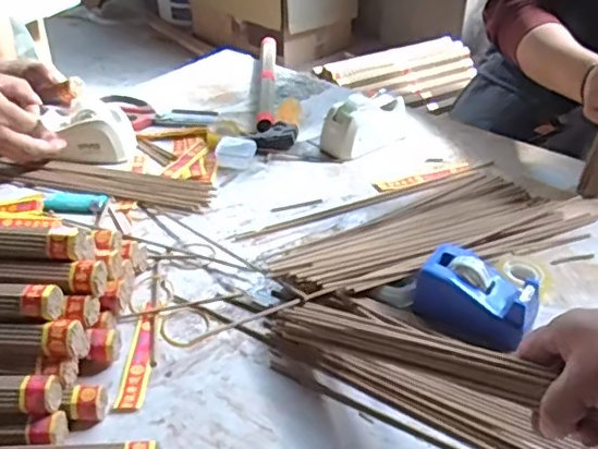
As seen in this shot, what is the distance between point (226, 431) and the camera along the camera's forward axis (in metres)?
0.48

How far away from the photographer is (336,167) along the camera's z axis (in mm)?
780

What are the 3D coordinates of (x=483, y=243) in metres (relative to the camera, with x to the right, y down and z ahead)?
(0.185, 0.019, 0.645)

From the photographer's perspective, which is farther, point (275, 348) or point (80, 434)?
point (275, 348)

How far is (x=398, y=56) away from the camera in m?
1.26

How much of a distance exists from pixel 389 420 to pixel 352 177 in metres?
0.35

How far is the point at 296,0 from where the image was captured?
6.309 feet

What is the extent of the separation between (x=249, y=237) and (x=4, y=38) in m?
0.51

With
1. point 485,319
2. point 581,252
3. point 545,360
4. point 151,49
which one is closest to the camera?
point 545,360

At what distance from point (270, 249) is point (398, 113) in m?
0.29

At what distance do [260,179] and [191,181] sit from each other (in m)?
0.08

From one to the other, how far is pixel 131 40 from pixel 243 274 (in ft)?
6.13

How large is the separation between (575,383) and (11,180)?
2.088 ft

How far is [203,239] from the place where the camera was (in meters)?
0.66

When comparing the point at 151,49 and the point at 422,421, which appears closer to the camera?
the point at 422,421

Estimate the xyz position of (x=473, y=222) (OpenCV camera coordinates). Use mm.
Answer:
(183, -2, 675)

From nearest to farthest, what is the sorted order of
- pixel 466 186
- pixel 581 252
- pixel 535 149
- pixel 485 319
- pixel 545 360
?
pixel 545 360
pixel 485 319
pixel 581 252
pixel 466 186
pixel 535 149

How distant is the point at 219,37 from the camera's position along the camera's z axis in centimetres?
222.3

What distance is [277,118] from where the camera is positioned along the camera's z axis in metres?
0.87

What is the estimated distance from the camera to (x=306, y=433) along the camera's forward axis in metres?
0.47

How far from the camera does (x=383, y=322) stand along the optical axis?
0.55 metres

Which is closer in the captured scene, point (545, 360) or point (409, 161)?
point (545, 360)

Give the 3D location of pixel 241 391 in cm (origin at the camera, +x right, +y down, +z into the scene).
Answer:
(-4.5, 13.1, 50.4)
